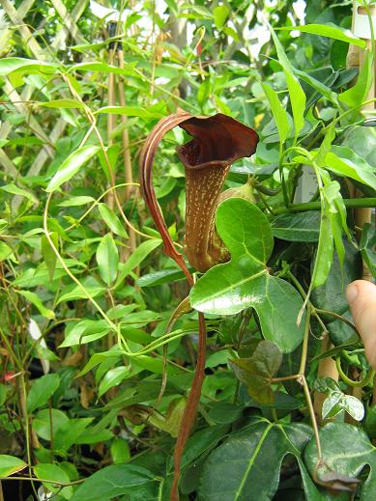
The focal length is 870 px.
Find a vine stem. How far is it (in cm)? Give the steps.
Position in the image: (304, 383)
Edge pixels: (308, 304), (318, 462)
Span in the image = sqrt((318 - 308)^2 + (462 - 304)^2) = 158 px
Real span ≈ 7.5 cm
Depth = focal length * real span / span in the image = 870 * 7.5 / 158 = 41.3 cm
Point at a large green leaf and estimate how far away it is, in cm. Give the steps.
Position in the image: (248, 277)
Edge pixels: (221, 204), (281, 350)
Span in the image = sqrt((281 - 221)^2 + (350 - 204)^2) = 158 px
Real span ≈ 8.1 cm
Depth = focal length * real span / span in the image = 870 * 8.1 / 158 = 44.6 cm
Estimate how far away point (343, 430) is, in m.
0.455
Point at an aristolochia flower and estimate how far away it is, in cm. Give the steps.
Position in the image: (209, 180)
Edge pixels: (197, 269), (220, 113)
Span in the image = sqrt((220 - 197)^2 + (269 - 113)^2) = 158 px
Real span ≈ 8.3 cm
Depth = focal length * real span / span in the image = 870 * 8.3 / 158 = 45.7 cm
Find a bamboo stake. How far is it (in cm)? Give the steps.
Position in the image: (126, 155)
Edge pixels: (120, 45), (131, 252)
Span in the image = sqrt((131 - 120)^2 + (252 - 45)^2) = 207 px
Real span ≈ 17.5 cm
Depth = focal length * real span / span in the image = 870 * 17.5 / 207 = 73.6 cm
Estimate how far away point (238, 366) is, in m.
0.427
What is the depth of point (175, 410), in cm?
53.0
